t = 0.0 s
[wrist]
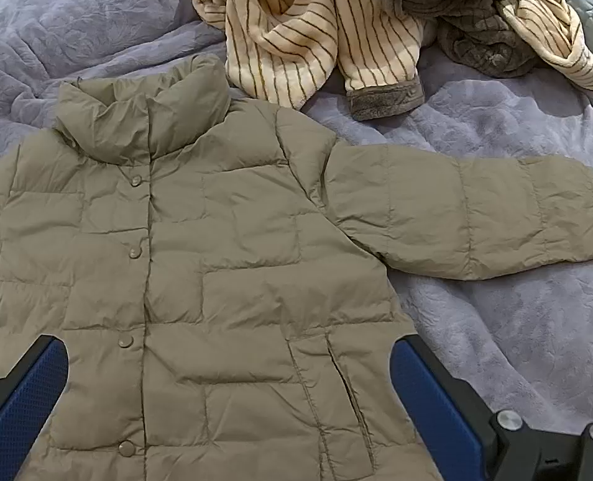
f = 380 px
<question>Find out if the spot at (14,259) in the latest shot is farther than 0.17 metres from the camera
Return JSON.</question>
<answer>{"value": true}</answer>
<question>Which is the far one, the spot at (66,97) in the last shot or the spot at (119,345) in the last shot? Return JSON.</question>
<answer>{"value": "spot at (66,97) in the last shot"}</answer>
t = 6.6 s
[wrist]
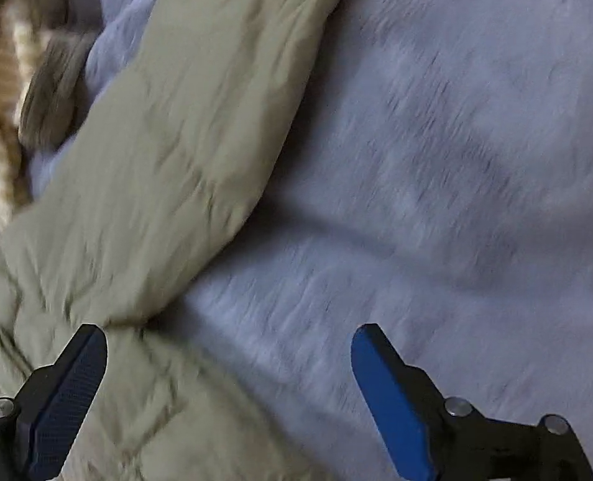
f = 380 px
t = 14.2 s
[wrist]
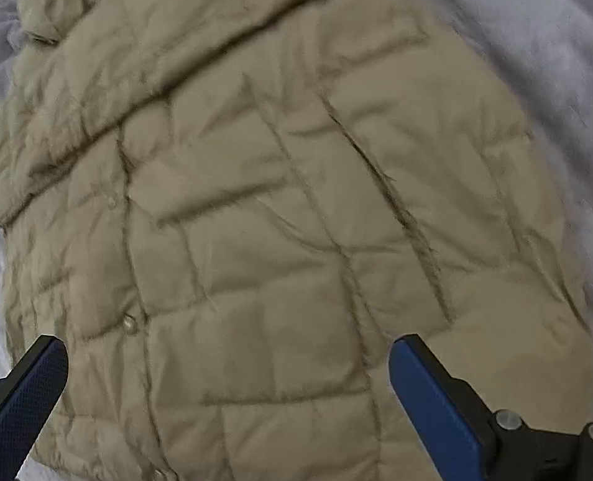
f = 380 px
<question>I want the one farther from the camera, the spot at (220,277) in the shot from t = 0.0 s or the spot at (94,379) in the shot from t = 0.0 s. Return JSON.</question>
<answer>{"value": "spot at (220,277) in the shot from t = 0.0 s"}</answer>
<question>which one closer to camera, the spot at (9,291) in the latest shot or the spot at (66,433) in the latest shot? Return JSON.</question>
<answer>{"value": "spot at (66,433) in the latest shot"}</answer>
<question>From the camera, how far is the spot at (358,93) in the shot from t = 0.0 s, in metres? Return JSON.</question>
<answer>{"value_m": 0.489}</answer>
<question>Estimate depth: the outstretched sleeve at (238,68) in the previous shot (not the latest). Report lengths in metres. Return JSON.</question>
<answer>{"value_m": 0.164}</answer>
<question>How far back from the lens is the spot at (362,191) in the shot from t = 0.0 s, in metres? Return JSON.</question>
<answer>{"value_m": 0.429}</answer>
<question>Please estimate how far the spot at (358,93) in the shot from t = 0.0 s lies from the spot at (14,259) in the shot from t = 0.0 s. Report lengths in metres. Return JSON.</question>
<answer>{"value_m": 0.484}</answer>
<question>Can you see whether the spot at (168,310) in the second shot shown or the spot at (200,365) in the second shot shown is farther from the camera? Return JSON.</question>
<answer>{"value": "spot at (168,310) in the second shot shown"}</answer>
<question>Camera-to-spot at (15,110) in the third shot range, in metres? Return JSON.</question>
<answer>{"value_m": 0.355}</answer>
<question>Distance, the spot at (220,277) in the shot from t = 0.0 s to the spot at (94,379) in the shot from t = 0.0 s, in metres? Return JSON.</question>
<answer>{"value_m": 0.161}</answer>
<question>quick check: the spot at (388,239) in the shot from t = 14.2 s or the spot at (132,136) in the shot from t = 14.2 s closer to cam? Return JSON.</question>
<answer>{"value": "spot at (388,239) in the shot from t = 14.2 s"}</answer>
